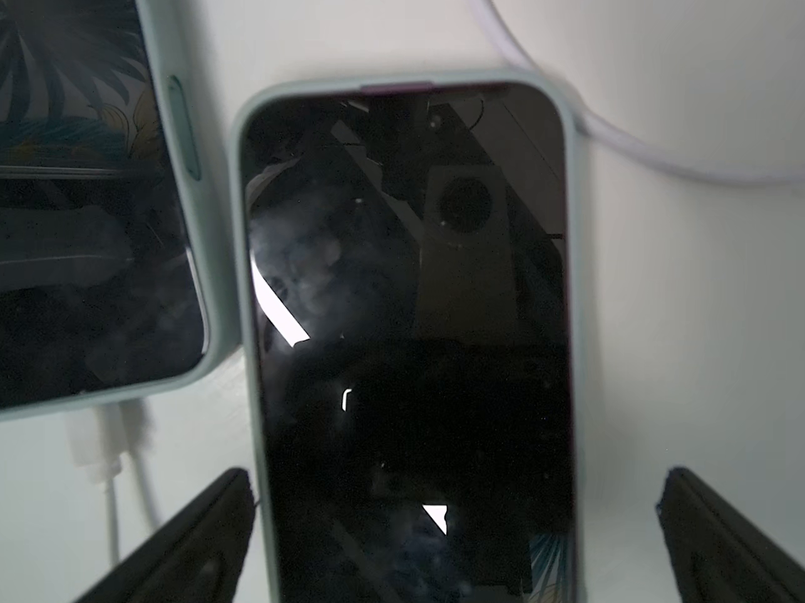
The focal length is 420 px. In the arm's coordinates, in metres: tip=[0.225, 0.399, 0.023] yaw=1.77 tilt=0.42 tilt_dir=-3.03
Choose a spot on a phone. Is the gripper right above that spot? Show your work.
Phone: at (417, 303)
Going straight down, the gripper lands at: (458, 485)
Error right in the picture: about -0.010 m
Error up in the picture: about 0.040 m
Picture right, in the arm's axes = (cos(yaw), sin(yaw)) = (cos(1.77), sin(1.77)) = (-0.198, 0.980)
Picture up, in the arm's axes = (-sin(yaw), cos(yaw)) = (-0.980, -0.198)
Move = error right * picture right + error up * picture up = -0.010 * (-0.198, 0.980) + 0.040 * (-0.980, -0.198) = (-0.037, -0.018) m
Goal = tip + move = (0.225, 0.399) + (-0.037, -0.018) = (0.188, 0.381) m
Distance to move = sqrt((-0.037)^2 + (-0.018)^2) = 0.041 m
Lined up (within 0.02 m)? 0.041 >= 0.02, so no
